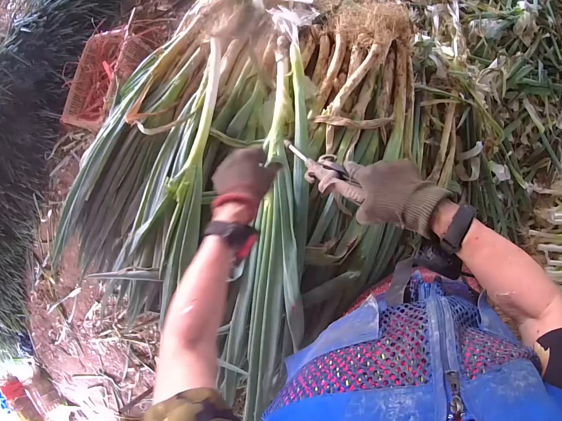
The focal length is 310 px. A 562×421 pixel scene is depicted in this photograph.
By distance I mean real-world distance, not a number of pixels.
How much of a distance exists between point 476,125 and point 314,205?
2.098 feet

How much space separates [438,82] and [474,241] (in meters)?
0.68

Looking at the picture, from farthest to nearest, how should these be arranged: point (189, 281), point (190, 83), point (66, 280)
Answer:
point (66, 280) > point (190, 83) > point (189, 281)

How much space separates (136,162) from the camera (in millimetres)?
729

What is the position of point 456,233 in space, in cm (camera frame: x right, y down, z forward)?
(20.4, 2.7, 31.4)

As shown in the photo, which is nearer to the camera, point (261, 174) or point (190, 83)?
point (261, 174)

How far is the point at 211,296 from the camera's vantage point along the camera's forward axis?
37.6cm

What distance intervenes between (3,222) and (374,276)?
87.07 inches

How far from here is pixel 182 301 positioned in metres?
0.35

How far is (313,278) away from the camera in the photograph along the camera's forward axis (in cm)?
56.8

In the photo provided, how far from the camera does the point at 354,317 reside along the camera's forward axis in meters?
0.30

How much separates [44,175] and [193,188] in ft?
5.79

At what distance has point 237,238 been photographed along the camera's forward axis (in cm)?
44.9

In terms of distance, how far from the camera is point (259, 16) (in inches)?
27.37

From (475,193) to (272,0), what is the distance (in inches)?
34.37

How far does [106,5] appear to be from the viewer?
1.43m

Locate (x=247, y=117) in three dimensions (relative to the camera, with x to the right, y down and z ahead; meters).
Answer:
(-0.070, -0.201, 0.640)

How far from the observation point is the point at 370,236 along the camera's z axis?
22.83 inches

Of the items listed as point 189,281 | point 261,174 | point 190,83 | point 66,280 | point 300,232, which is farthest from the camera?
point 66,280

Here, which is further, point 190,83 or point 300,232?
point 190,83

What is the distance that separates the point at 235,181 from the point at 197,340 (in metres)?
0.23

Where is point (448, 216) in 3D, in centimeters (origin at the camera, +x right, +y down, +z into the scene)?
(19.9, 0.8, 32.5)
